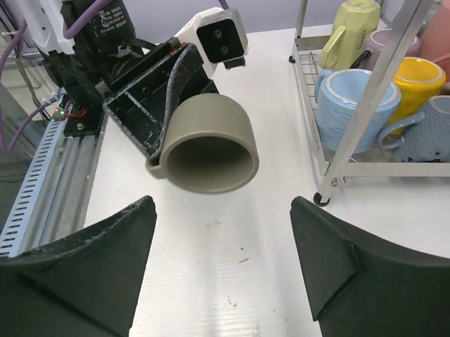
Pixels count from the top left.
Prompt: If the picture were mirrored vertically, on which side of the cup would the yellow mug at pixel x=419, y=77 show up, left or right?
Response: right

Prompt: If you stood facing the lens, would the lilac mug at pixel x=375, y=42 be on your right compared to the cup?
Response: no

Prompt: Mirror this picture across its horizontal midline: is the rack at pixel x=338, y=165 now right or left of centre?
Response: right

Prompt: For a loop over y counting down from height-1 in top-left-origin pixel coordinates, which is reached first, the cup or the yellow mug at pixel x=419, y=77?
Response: the cup

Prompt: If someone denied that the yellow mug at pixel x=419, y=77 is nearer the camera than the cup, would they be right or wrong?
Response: right

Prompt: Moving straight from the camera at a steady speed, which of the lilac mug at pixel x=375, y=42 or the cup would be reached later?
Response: the lilac mug

